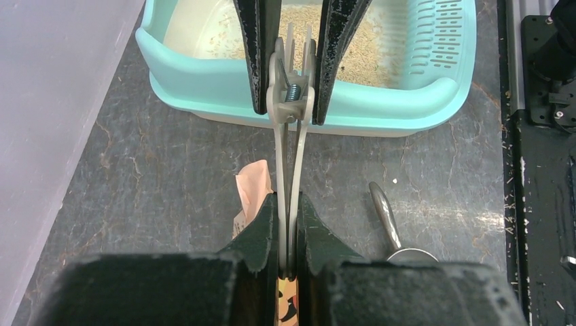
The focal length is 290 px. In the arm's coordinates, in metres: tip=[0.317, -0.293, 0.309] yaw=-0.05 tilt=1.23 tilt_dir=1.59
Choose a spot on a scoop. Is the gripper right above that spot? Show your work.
Scoop: pixel (377, 193)
Going straight down, the gripper lands at: (328, 245)
Offset right in the image ≈ 0.072 m
Offset up in the image ≈ 0.063 m
Image right, in the arm's axes = (cos(yaw), sin(yaw)) = (cos(-0.05), sin(-0.05)) = (0.999, -0.050)
Image up, in the arm's axes = (-sin(yaw), cos(yaw)) = (0.050, 0.999)
Move = offset right × image right + offset up × image up = 0.072 × (0.999, -0.050) + 0.063 × (0.050, 0.999) = (0.075, 0.059) m
New position = tip + move = (0.317, -0.293) + (0.075, 0.059) = (0.392, -0.234) m
Length of the move = √(0.075² + 0.059²) = 0.095 m
Lined up (within 0.02 m)? 0.095 ≥ 0.02, so no
